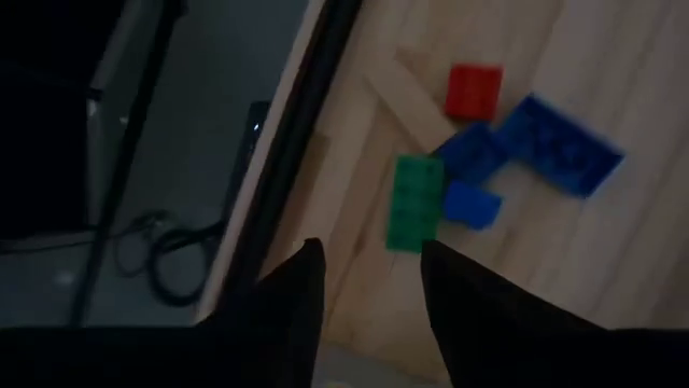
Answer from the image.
If the blue brick seen at column 560, row 146 were pushed toward the left edge of the photo, would it get horizontally farther from the green brick seen at column 417, row 202?
=> No.
Suppose the image is mirrored across its vertical midline. Is the blue brick seen at column 560, row 146 then right or left of centre?
=> Left.
On which side of the red brick seen at column 474, row 91, left or right as the camera sees it, should a brace go so it doesn't tip when the gripper pulls it sideways?
=> Left.
With x growing to the right, is centre_x minus the red brick seen at column 474, row 91's x greater than zero?
=> No.
